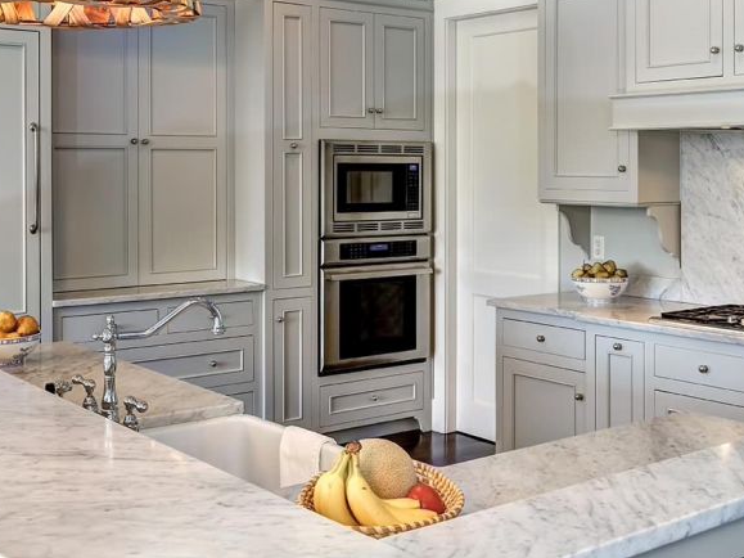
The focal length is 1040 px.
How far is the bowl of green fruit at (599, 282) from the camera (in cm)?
428.1
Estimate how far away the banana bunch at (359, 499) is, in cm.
134.3
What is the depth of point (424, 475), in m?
1.460
